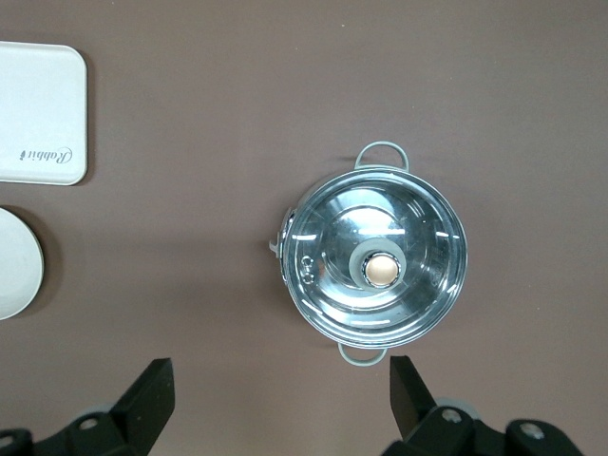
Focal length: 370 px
What distance is the pot from the camera at? A rough figure will do.
44 cm.
Any idea how wide the pot is? A rough figure will do.
24 cm.
distance camera the plate near (22, 263)
A rough figure will do.
61 cm.
